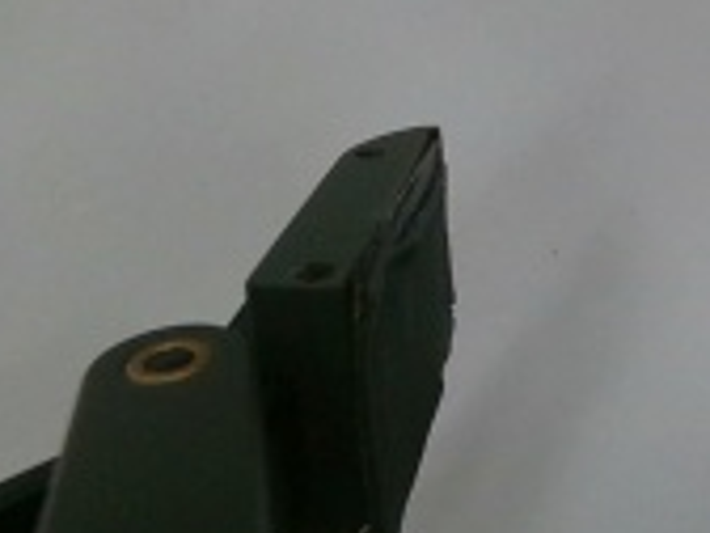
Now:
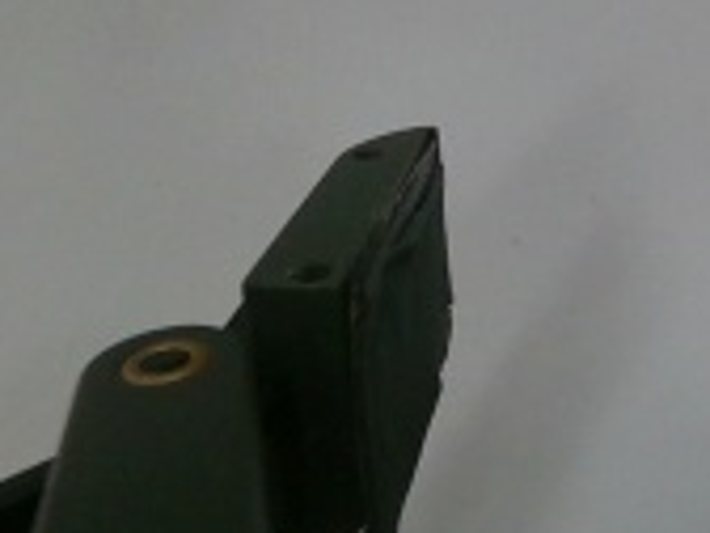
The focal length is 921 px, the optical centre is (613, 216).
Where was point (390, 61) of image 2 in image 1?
[411, 53]
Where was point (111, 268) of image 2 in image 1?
[125, 259]
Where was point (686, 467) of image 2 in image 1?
[707, 472]
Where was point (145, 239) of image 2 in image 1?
[160, 229]
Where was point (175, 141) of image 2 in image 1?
[191, 131]
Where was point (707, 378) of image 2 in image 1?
out of view
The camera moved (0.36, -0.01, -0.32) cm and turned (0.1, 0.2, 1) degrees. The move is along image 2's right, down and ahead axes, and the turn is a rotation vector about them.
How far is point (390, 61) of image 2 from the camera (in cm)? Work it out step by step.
Same point in image 1: (411, 53)
Lens distortion: small
Corrected for the turn = (411, 53) rotated by (-0.1, -0.2, -1) degrees = (405, 58)
Parallax in x = 405 - 390 = 15 px
Pixels from centre = 405 - 613 = -208 px
Depth = (focal length × move right - pixels from centre × move ahead) / parallax = (921 × 0.36 - (-208) × (-0.32)) / 15 = (331.56 - 66.56) / 15 = 265 / 15 = 17.7 cm
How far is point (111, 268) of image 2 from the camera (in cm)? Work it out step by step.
Same point in image 1: (125, 259)
Lens distortion: small
Corrected for the turn = (125, 259) rotated by (-0.1, -0.2, -1) degrees = (122, 269)
Parallax in x = 122 - 111 = 11 px
Pixels from centre = 122 - 613 = -491 px
Depth = (focal length × move right - pixels from centre × move ahead) / parallax = (921 × 0.36 - (-491) × (-0.32)) / 11 = (331.56 - 157.12) / 11 = 174.44 / 11 = 15.9 cm
